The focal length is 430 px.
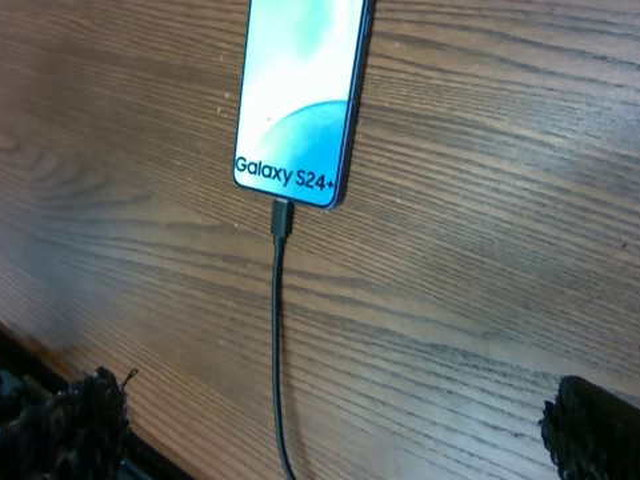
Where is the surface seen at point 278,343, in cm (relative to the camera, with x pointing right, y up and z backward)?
(-2.5, -6.3, -26.7)

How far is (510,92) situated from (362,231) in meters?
0.10

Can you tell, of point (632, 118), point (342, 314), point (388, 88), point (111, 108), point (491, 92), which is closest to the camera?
point (632, 118)

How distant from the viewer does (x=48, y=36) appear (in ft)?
1.18

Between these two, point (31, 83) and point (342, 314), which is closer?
point (342, 314)

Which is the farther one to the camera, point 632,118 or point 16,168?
point 16,168

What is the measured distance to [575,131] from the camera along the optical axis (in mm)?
177

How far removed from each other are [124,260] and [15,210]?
6.35 inches

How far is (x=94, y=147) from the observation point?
34.6cm

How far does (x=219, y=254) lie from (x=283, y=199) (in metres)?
0.07

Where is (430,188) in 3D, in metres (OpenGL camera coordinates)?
(0.055, 0.026, -0.213)

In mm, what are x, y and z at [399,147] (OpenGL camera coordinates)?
(41, 47, -218)

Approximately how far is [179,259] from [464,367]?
203 mm

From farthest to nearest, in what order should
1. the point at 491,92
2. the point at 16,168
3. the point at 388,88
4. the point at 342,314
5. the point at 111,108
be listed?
1. the point at 16,168
2. the point at 111,108
3. the point at 342,314
4. the point at 388,88
5. the point at 491,92

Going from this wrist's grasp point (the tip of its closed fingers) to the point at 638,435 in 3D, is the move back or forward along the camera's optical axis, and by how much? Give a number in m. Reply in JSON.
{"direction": "back", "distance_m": 0.028}

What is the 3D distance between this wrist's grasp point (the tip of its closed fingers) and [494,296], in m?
0.13

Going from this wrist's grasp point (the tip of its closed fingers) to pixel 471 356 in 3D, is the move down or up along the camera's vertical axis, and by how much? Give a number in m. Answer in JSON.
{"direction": "down", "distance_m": 0.024}

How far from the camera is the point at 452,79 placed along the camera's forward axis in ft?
0.66

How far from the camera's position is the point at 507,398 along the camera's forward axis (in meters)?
0.20

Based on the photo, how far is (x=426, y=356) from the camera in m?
0.22

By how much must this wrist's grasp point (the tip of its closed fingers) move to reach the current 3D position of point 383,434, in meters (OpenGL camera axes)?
(0.030, -0.075, -0.146)

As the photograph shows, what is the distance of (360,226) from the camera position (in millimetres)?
234

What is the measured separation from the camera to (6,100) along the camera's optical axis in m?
0.41

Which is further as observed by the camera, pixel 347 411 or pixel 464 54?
pixel 347 411

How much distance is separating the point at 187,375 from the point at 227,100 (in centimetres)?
19.5

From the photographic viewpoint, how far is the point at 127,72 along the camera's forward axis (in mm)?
315

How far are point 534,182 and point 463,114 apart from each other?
0.149ft
